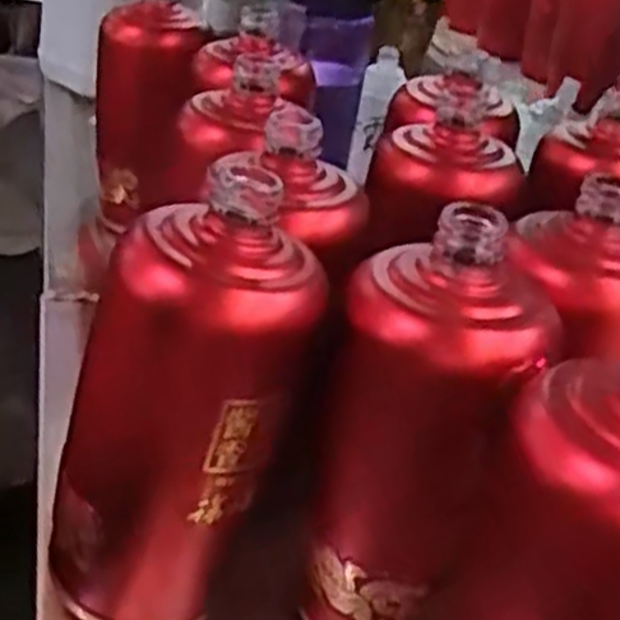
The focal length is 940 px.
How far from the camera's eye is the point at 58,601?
1.286 ft

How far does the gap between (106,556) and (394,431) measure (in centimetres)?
12.4

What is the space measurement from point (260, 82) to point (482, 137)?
4.73 inches

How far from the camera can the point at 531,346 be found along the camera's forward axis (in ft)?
1.120

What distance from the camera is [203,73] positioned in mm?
585

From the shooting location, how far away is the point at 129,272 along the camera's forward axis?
34.4 centimetres

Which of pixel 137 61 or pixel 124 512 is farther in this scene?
pixel 137 61

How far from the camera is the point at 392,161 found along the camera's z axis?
49.4 cm

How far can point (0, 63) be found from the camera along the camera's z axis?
208.8 centimetres

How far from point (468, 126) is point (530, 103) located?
0.353m

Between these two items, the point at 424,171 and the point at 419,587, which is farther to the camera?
the point at 424,171

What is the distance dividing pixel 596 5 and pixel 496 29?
201mm

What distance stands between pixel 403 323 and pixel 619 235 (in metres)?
0.115

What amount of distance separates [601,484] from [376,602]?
0.125 meters

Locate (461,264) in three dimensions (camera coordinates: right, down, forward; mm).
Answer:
(55, -17, 344)

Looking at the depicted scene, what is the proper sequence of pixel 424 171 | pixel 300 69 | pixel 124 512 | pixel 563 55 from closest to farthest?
pixel 124 512, pixel 424 171, pixel 300 69, pixel 563 55

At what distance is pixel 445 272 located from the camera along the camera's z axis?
344mm

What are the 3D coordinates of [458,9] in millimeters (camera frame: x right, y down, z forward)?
(196, -395, 1210)

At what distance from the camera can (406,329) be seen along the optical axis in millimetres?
342

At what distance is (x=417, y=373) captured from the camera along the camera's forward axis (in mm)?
345

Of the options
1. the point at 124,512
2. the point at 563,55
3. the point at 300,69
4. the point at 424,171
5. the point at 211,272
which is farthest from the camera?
the point at 563,55

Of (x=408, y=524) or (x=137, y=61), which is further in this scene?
(x=137, y=61)

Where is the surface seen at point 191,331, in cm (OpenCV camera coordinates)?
(-4.3, 0.7, 34.0)
